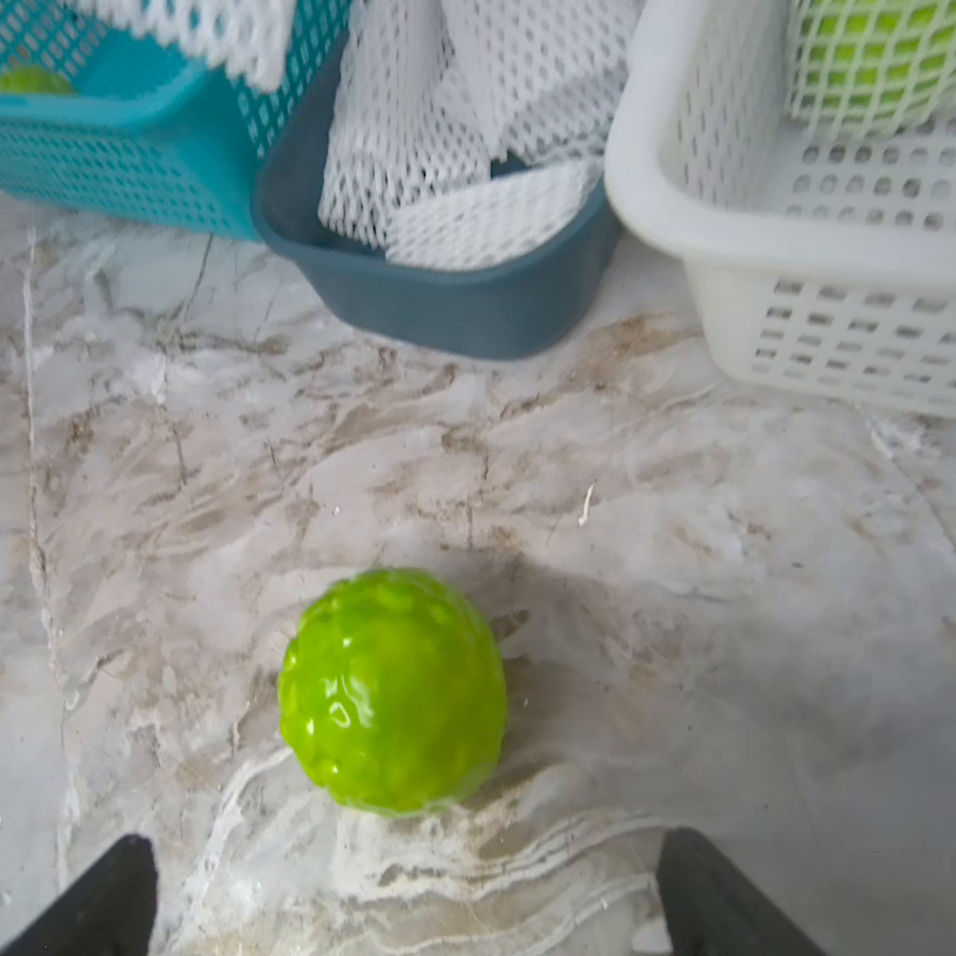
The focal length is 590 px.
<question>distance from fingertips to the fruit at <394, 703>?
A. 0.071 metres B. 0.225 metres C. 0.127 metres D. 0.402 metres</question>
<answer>A</answer>
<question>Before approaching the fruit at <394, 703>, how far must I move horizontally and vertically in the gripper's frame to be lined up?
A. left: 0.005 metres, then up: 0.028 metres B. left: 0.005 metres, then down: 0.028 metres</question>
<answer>B</answer>
